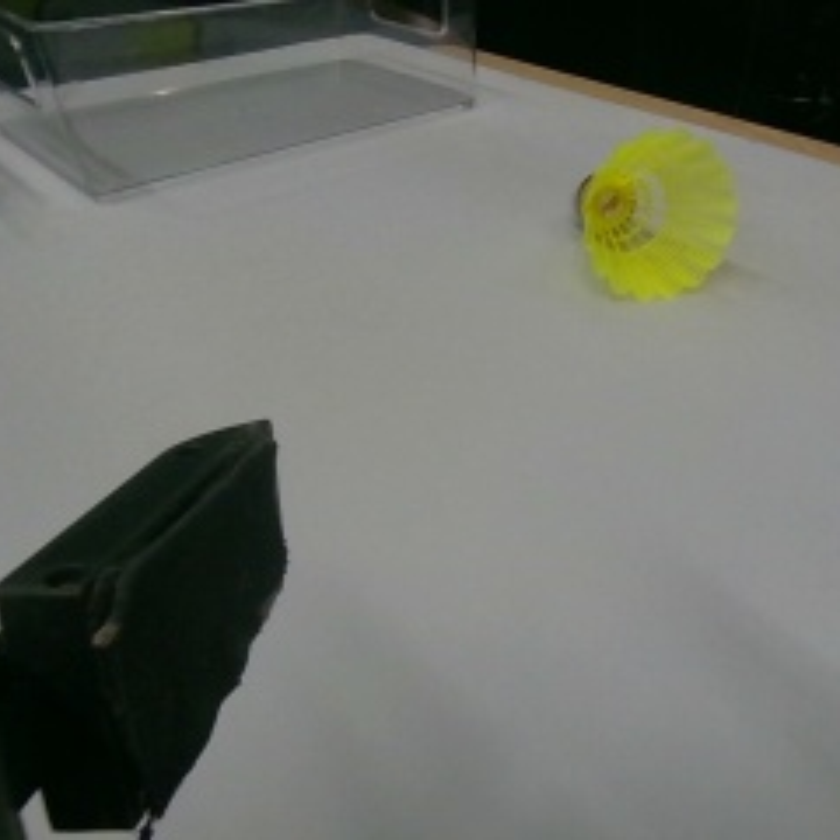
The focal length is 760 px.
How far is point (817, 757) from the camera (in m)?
0.15
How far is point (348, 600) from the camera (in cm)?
18.4
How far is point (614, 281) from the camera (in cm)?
30.0
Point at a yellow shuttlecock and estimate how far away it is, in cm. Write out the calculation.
Position in the image: (659, 204)
Opposite edges: (634, 138), (684, 288)
Span in pixels = sqrt((684 - 634)**2 + (288 - 138)**2) = 158 px
Physical span ~ 6.2 cm
Distance = focal length * physical span / span in pixels = 760 * 6.2 / 158 = 29.8 cm
